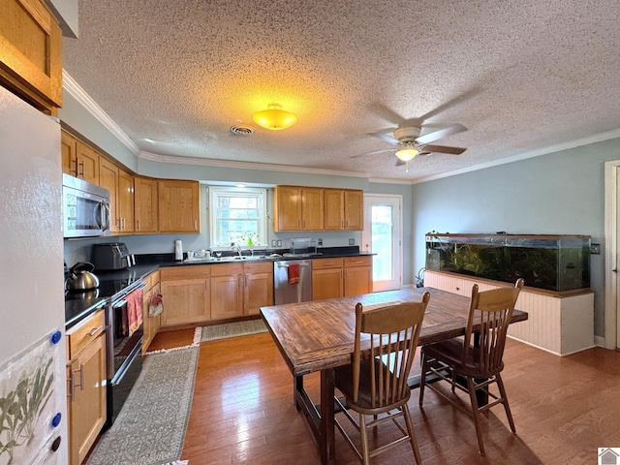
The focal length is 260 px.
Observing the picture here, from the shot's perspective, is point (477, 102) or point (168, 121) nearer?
point (477, 102)

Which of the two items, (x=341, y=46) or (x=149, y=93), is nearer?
(x=341, y=46)

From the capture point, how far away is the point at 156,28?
4.38 feet

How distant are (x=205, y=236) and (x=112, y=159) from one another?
176 cm

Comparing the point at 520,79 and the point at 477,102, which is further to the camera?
the point at 477,102

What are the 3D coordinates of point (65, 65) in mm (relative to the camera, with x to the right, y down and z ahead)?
(-1531, -1046, 1610)

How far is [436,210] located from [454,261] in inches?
53.9

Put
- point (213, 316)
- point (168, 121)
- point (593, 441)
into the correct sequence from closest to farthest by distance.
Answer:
point (593, 441)
point (168, 121)
point (213, 316)

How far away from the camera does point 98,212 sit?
7.16 ft

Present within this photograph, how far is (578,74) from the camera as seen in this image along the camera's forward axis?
171 cm

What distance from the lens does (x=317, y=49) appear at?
1.48 meters

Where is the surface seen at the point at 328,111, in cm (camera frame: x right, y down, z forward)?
(17, -106, 226)

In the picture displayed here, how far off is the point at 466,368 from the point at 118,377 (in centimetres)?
243

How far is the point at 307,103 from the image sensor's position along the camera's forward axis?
2096 mm

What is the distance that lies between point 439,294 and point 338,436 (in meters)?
1.42

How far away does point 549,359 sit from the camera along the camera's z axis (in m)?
2.63

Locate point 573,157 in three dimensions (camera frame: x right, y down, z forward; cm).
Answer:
(315, -90, 307)

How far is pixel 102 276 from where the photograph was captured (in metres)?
2.55

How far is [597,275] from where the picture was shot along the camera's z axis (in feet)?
9.62

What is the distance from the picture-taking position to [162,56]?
5.08ft

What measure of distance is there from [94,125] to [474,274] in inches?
183

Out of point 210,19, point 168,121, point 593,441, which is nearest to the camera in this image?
point 210,19

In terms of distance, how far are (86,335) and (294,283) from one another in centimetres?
271
